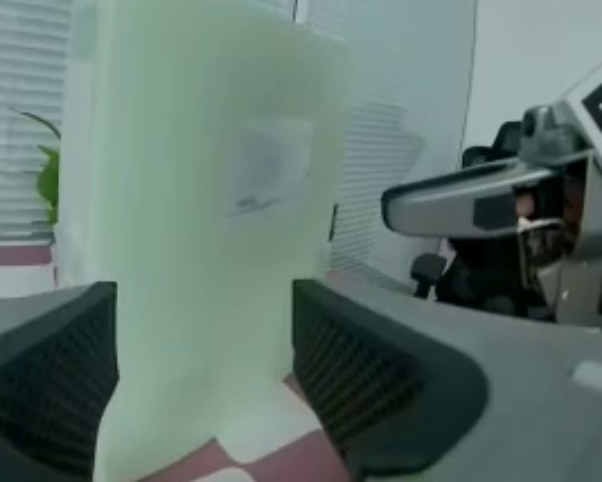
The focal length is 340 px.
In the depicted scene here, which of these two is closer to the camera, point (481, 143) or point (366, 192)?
point (366, 192)

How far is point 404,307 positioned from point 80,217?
138 millimetres

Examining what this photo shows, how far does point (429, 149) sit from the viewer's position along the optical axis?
1293mm

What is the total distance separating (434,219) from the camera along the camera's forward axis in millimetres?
211

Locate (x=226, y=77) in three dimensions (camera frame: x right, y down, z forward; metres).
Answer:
(-0.037, -0.085, 0.161)

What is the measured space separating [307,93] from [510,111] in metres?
1.569

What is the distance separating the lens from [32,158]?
42.6 centimetres

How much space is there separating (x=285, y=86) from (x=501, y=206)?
0.488ft

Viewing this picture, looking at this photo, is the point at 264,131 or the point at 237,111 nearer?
the point at 237,111

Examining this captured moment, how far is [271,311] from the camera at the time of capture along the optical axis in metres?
0.293

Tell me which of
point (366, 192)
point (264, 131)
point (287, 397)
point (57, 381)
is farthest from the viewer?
point (366, 192)

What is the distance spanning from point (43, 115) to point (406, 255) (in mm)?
1360

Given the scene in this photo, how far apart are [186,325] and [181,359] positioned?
0.027 metres

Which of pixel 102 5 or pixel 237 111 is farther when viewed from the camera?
pixel 237 111

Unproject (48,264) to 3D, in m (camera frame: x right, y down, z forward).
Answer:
(-0.353, 0.058, 0.419)

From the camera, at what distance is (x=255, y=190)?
0.218m

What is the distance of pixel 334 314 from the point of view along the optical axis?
3.47 inches

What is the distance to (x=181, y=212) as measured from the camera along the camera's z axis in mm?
172

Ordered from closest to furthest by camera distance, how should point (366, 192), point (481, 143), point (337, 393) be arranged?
point (337, 393), point (366, 192), point (481, 143)

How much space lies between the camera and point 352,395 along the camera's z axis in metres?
0.089

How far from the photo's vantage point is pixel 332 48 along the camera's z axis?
0.242 meters

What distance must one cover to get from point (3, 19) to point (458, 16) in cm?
153.4

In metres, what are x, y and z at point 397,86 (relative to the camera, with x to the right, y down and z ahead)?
(0.326, -0.463, 1.015)
